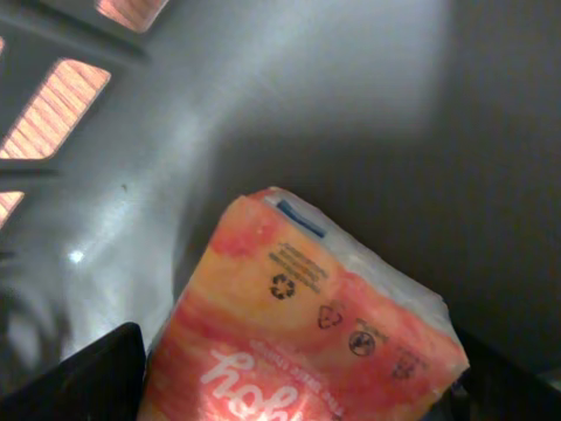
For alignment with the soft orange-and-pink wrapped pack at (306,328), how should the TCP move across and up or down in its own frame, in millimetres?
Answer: Right by 5 mm; up by 23 mm
